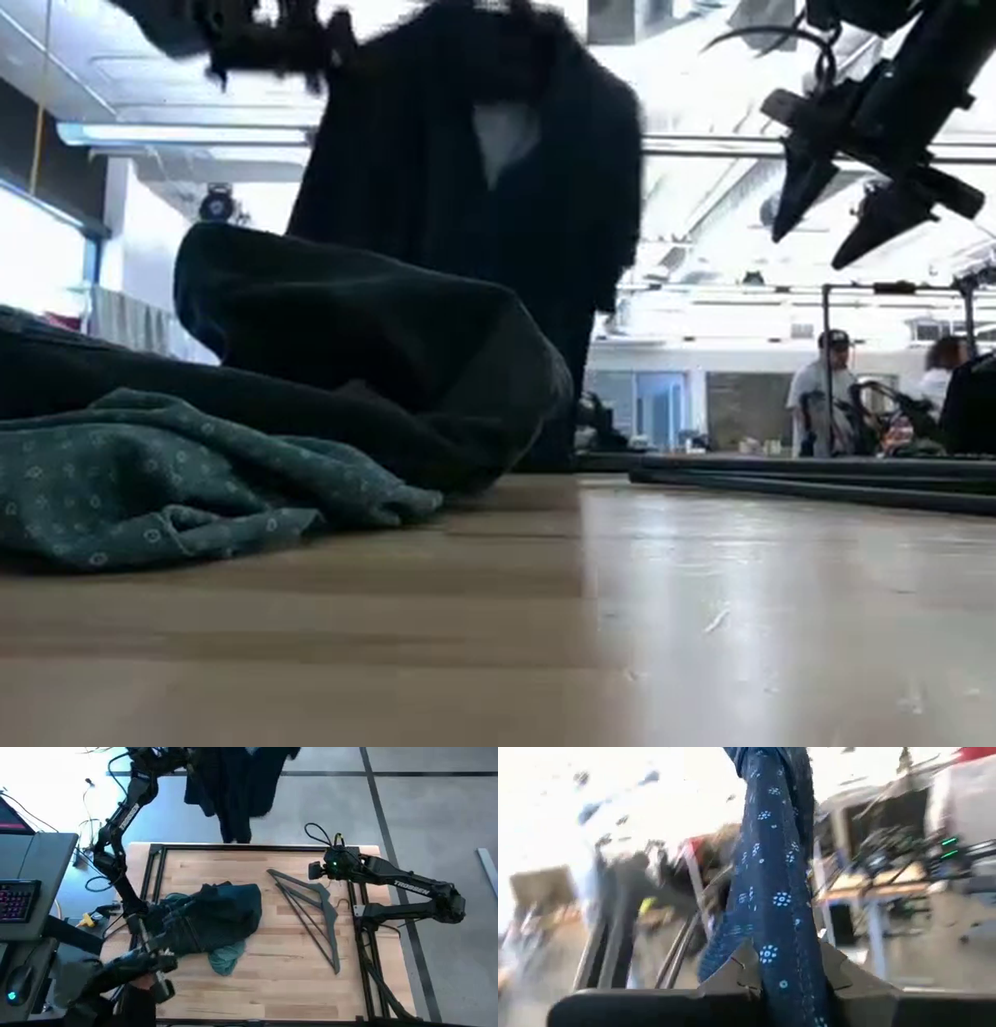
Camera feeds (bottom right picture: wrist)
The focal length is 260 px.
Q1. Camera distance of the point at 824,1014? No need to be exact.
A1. Close to 6 centimeters.

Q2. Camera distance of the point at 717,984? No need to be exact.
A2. Close to 6 centimeters.

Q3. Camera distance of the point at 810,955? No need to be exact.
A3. Close to 7 centimeters.

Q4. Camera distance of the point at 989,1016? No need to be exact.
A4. Close to 3 centimeters.

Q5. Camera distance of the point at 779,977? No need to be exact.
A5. Close to 7 centimeters.

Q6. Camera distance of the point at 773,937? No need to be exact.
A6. Close to 8 centimeters.

